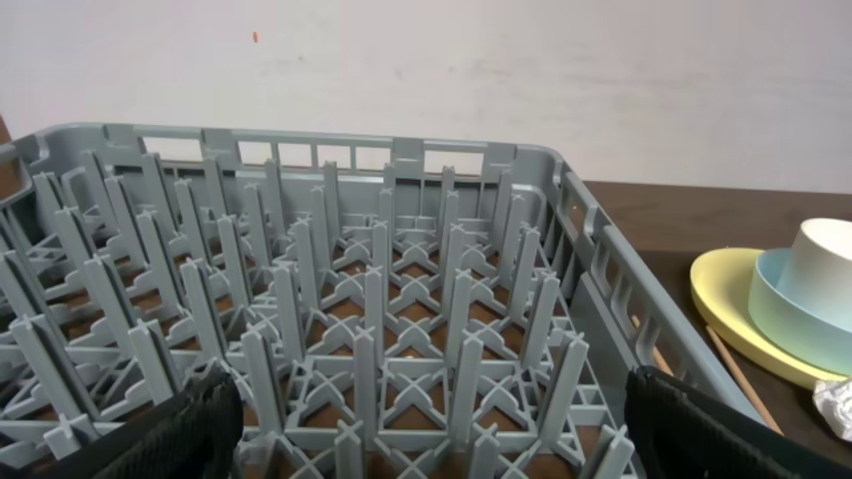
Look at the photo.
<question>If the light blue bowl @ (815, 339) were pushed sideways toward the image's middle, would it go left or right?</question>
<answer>Left</answer>
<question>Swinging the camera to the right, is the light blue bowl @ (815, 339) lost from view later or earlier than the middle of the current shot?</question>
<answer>Later</answer>
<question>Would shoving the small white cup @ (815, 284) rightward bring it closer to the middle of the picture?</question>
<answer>No</answer>
